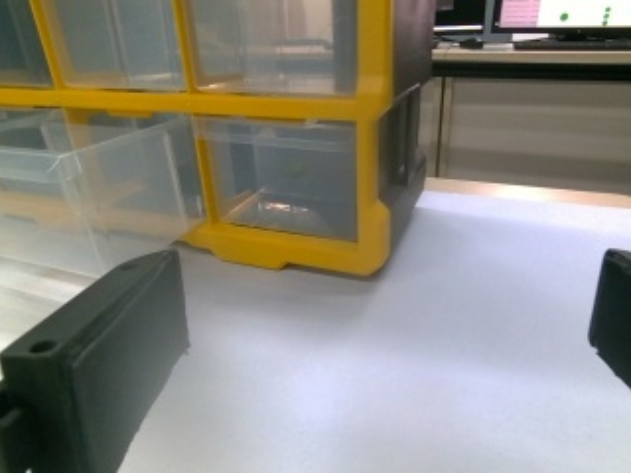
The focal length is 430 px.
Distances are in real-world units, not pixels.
Checking: how far is the spot at pixel <590, 272> from the spot at pixel <140, 56>?
33.8 cm
Checking: how far is the spot at pixel <249, 300> from the spot at pixel <227, 434>?
10.0 cm
Checking: how far is the spot at pixel <166, 198> from the spot at pixel <616, 359>?
26.9 cm
